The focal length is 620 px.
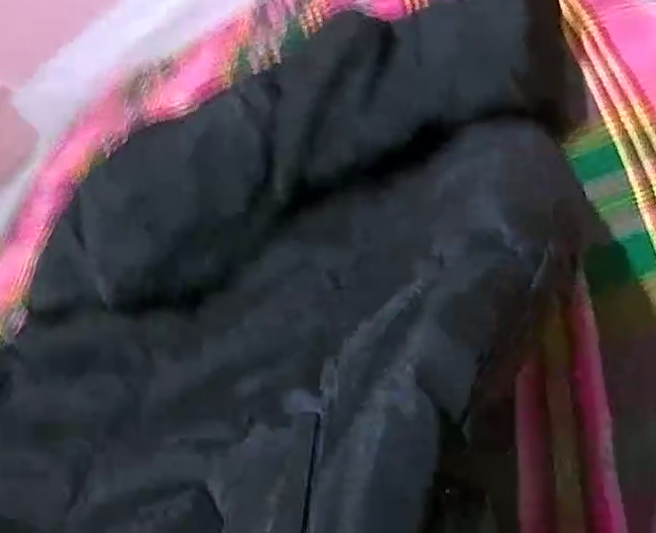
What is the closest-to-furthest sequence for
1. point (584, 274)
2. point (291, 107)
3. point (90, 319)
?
point (584, 274)
point (291, 107)
point (90, 319)

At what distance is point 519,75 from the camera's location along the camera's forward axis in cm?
32.5

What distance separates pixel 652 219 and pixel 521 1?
0.165 metres

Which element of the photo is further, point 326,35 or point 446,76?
point 326,35

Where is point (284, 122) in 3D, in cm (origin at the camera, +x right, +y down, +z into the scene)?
(-2.8, -9.1, 38.4)

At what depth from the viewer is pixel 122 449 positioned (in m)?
0.309

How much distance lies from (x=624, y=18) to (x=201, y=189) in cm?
33.3

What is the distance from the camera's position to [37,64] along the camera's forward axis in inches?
43.30

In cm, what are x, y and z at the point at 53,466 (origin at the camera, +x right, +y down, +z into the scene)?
(-16.4, 11.8, 33.1)

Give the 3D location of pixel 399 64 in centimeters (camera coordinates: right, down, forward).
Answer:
(4.3, -12.4, 36.6)

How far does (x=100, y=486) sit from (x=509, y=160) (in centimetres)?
26.7

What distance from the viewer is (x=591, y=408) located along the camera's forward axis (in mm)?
222

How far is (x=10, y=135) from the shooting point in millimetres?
1232

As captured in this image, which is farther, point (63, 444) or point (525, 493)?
point (63, 444)

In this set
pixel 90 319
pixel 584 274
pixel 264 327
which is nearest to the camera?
pixel 584 274

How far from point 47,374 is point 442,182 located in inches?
12.04

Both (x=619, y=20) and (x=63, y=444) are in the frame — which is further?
(x=619, y=20)

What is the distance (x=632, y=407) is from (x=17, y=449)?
35.6 centimetres

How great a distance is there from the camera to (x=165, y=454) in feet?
0.939

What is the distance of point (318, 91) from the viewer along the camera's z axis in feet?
1.236

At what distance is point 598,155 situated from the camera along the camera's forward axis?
1.061 ft

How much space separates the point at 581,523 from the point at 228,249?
267 mm

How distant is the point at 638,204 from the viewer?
0.284 m
